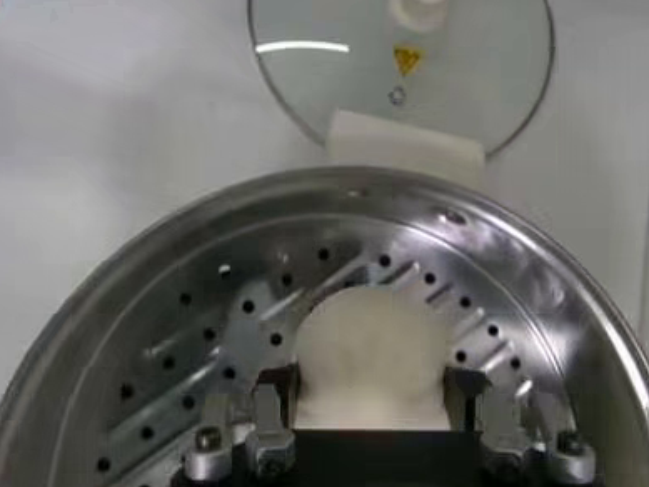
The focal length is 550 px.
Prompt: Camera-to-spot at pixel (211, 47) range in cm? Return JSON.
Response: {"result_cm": 47.6}

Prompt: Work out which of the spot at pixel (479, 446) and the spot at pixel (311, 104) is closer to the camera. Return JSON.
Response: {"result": "spot at pixel (479, 446)"}

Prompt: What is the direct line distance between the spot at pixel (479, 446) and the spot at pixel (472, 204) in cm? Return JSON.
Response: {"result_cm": 13.1}

